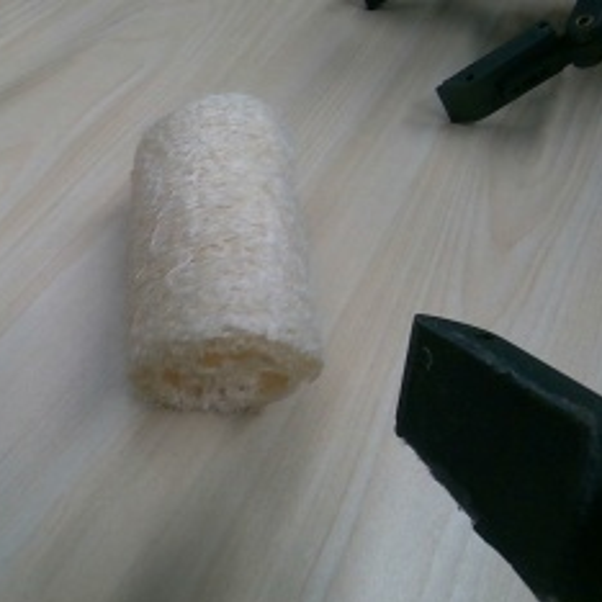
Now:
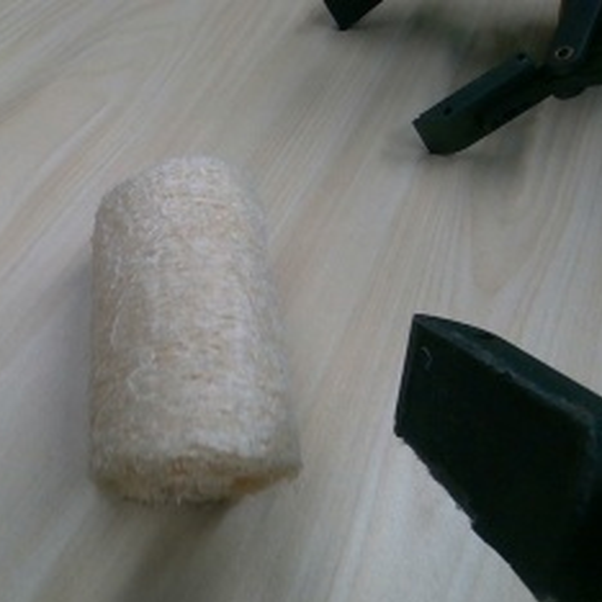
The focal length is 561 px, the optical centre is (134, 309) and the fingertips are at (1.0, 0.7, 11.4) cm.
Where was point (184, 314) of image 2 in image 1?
[220, 220]
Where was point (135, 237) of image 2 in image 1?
[175, 160]
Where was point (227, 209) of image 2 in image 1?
[261, 139]
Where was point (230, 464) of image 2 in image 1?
[258, 349]
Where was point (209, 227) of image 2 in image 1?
[244, 151]
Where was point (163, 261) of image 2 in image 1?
[201, 178]
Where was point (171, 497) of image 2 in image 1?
[199, 401]
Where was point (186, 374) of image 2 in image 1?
[221, 270]
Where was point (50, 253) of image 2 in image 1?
[88, 194]
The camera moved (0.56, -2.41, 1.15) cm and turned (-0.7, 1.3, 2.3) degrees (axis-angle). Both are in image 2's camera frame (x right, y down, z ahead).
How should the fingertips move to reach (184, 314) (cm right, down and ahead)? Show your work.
Same point in image 1: (220, 220)
Lens distortion: small
Corrected for the turn = (220, 220) rotated by (0.7, -1.3, -2.3) degrees = (203, 210)
Parallax in y = 210 - 314 = -104 px
Pixels from centre = 210 - 309 = -99 px
Depth = (focal length * move down - pixels from centre * move ahead) / parallax = (561 * (-2.41) - (-99) * 1.15) / (-104) = (-1352.01 - (-113.85)) / (-104) = -1238.16 / (-104) = 11.9 cm
Right of the camera = (x - centre x) * depth / focal length = (184 - 134) * 11.9 / 561 = 1.1 cm
Down from the camera = (y - centre y) * depth / focal length = (314 - 309) * 11.9 / 561 = 0.1 cm
Offset = (right, down, depth) - fingertips = (1.1, 0.1, 11.9) - (1.0, 0.7, 11.4) = (0.1, -0.6, 0.5) cm
Between the fingers? maybe
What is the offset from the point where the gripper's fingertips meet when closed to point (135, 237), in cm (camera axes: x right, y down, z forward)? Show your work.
Same point in image 1: (175, 160)
Lens distortion: small
Corrected for the turn = (175, 160) rotated by (0.7, -1.3, -2.3) degrees = (156, 152)
Parallax in y = 152 - 237 = -85 px
Pixels from centre = 152 - 309 = -157 px
Depth = (focal length * move down - pixels from centre * move ahead) / parallax = (561 * (-2.41) - (-157) * 1.15) / (-85) = (-1352.01 - (-180.55)) / (-85) = -1171.46 / (-85) = 13.8 cm
Right of the camera = (x - centre x) * depth / focal length = (135 - 134) * 13.8 / 561 = 0.0 cm
Down from the camera = (y - centre y) * depth / focal length = (237 - 309) * 13.8 / 561 = -1.8 cm
Offset = (right, down, depth) - fingertips = (0.0, -1.8, 13.8) - (1.0, 0.7, 11.4) = (-1.0, -2.5, 2.4) cm
Between the fingers? no
